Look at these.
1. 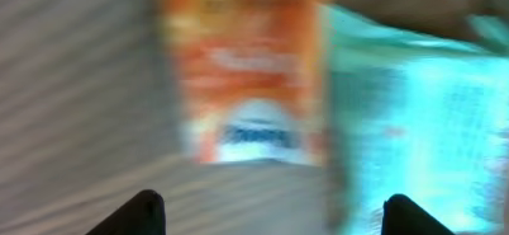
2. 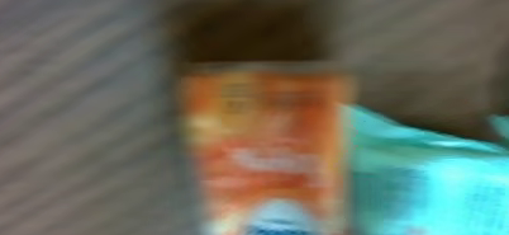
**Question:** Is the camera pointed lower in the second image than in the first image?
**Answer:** no

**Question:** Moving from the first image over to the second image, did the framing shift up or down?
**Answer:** up

